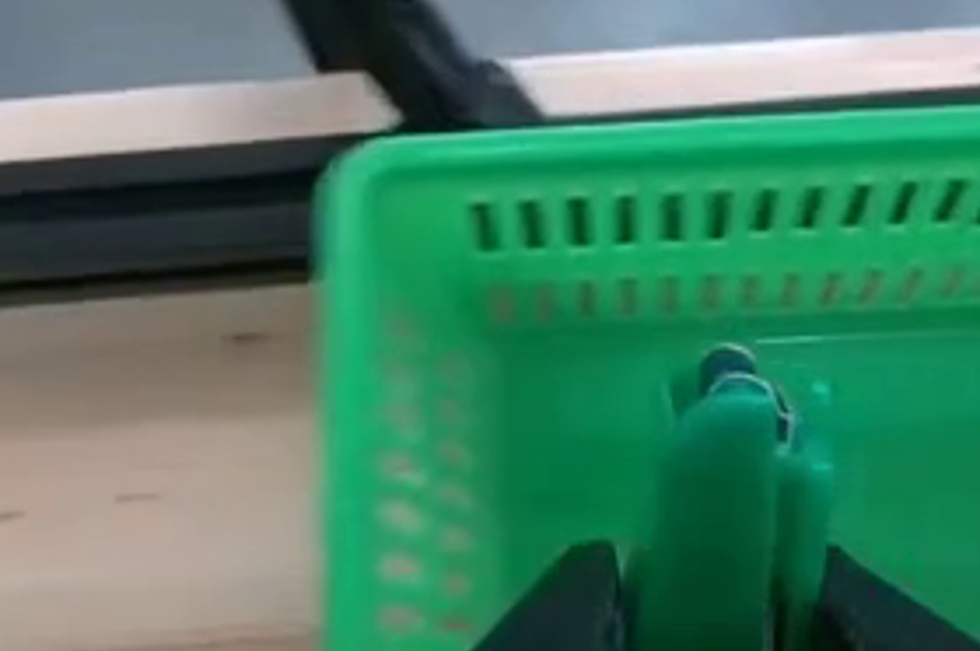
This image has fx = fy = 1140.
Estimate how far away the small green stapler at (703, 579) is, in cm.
9.5
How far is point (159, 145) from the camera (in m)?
0.206
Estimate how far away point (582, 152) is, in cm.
15.9
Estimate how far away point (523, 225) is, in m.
0.173
